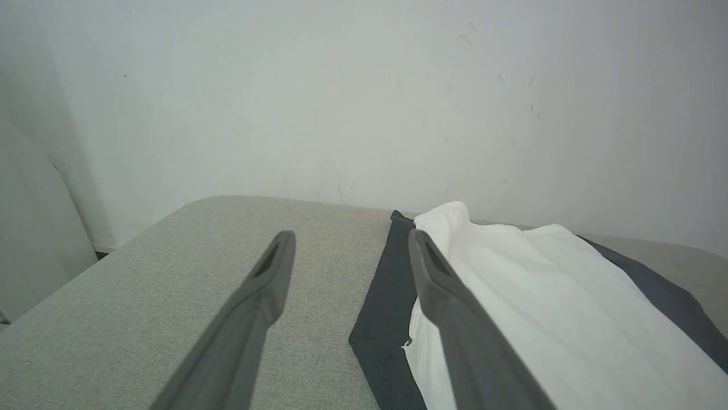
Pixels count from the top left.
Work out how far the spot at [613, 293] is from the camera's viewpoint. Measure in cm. 32.8 cm
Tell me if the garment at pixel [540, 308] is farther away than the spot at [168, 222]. no
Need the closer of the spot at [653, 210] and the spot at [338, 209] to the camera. the spot at [338, 209]
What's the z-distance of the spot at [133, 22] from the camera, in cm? 58.1 cm
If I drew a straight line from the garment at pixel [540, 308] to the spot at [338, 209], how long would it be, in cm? 33.8 cm
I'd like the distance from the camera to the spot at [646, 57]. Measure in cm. 51.5 cm
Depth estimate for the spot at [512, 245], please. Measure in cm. 42.5 cm
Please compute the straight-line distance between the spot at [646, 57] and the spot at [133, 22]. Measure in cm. 106.3 cm
